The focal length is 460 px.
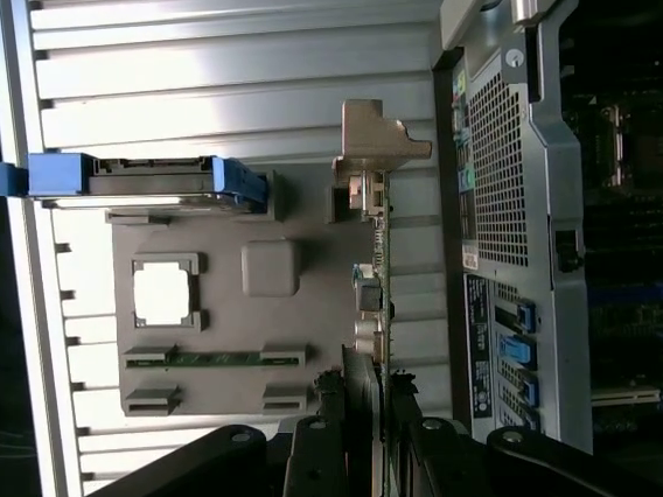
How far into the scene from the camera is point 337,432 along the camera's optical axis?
0.342 ft

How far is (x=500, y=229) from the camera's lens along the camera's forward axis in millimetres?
280

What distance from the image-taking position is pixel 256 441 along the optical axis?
0.097 meters

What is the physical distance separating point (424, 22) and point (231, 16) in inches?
6.18

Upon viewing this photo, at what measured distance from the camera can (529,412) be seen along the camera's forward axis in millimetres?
245

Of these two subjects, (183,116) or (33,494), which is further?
(33,494)

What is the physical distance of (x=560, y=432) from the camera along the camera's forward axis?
217 millimetres

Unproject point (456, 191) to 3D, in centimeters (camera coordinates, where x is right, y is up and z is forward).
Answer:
(9.9, 4.5, 36.3)

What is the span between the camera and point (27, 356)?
0.393 metres

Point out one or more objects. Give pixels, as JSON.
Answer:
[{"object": "gpu", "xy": [371, 265]}]

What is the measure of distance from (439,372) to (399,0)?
30.9 cm

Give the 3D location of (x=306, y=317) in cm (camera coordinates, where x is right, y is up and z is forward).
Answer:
(-2.1, -5.8, 38.2)

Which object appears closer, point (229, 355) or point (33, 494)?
point (229, 355)

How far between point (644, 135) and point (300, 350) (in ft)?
1.047

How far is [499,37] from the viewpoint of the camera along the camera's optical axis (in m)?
0.254

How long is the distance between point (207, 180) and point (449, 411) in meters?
0.282

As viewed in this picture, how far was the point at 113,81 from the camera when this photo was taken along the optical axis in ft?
1.257

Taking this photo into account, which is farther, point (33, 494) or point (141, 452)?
point (33, 494)
